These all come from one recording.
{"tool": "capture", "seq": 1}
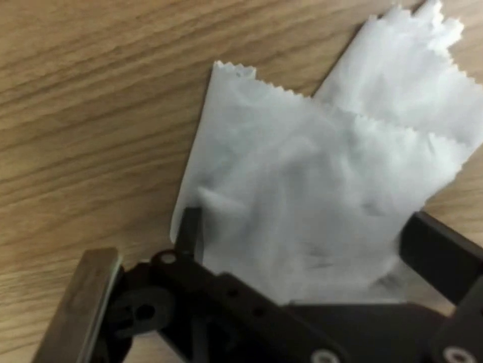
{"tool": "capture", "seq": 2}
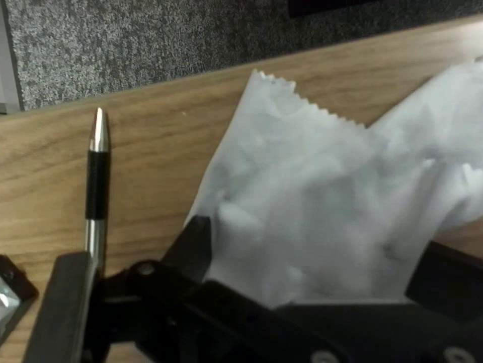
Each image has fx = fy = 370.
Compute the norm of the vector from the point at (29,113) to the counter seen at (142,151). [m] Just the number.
0.066
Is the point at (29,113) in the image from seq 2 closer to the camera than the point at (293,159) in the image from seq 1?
no
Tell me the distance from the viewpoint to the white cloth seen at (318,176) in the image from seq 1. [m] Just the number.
0.151
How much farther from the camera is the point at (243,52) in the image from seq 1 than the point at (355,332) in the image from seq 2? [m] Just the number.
0.061
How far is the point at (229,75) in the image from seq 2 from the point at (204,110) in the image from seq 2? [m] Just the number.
0.018
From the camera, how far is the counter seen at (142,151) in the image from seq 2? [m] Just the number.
0.169
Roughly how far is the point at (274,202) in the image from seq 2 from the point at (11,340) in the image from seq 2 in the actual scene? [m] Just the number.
0.164
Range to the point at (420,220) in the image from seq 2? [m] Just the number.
0.132
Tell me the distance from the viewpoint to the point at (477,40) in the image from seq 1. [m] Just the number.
0.137
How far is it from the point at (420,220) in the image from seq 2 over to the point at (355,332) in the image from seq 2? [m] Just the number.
0.063
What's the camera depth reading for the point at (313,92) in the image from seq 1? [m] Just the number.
0.149
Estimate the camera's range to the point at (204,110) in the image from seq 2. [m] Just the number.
0.159
